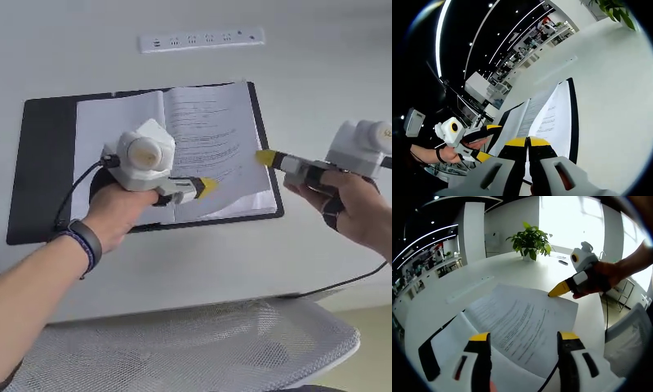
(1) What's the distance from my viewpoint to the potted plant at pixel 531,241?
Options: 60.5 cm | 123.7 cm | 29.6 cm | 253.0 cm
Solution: 60.5 cm
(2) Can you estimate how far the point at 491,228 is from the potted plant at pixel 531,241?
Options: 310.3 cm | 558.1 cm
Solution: 310.3 cm
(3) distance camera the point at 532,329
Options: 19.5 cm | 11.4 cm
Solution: 19.5 cm
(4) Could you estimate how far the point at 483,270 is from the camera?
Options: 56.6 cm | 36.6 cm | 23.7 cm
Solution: 56.6 cm
